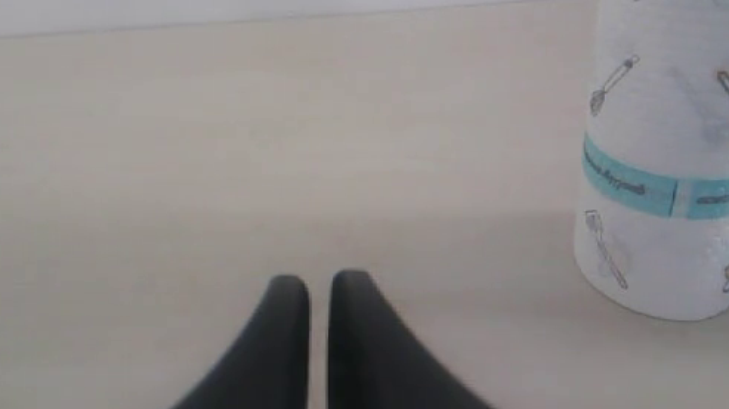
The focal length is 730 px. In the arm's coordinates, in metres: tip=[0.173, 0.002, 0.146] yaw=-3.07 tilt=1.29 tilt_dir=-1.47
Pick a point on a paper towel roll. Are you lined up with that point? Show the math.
Paper towel roll: at (675, 139)
Going straight down, the gripper lands: below the image
Gap right in the image ≈ 0.134 m
Gap up in the image ≈ 0.166 m
Image right, in the arm's axes = (cos(yaw), sin(yaw)) = (cos(-3.07), sin(-3.07)) = (-0.997, -0.072)
Image up, in the arm's axes = (-sin(yaw), cos(yaw)) = (0.072, -0.997)
Move = gap right × image right + gap up × image up = 0.134 × (-0.997, -0.072) + 0.166 × (0.072, -0.997) = (-0.122, -0.175) m
Target = tip + move = (0.173, 0.002) + (-0.122, -0.175) = (0.051, -0.173) m
Distance to move = √((-0.122)² + (-0.175)²) = 0.213 m
Lined up (within 0.02 m)? 0.213 ≥ 0.02, so no
